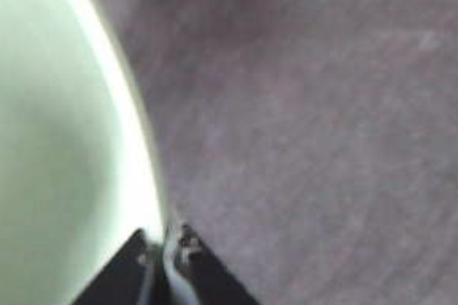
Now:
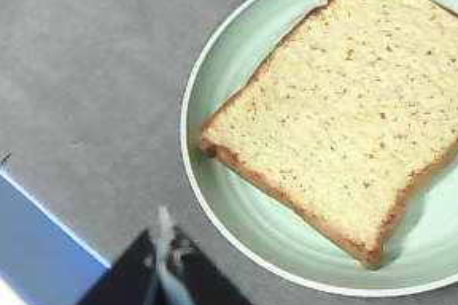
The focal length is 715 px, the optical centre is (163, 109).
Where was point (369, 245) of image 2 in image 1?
out of view
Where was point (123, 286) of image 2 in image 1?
on the gripper
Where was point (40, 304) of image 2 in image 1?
out of view
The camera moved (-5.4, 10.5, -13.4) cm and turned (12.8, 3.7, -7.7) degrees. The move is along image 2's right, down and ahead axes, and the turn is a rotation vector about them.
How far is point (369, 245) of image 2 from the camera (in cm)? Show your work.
Match in image 1: out of view, so can't triangulate
Depth by eye ≈ 34.9 cm
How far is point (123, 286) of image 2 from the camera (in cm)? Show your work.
Match in image 1: it moves with the camera, so can't triangulate
Depth by eye ≈ 10.4 cm
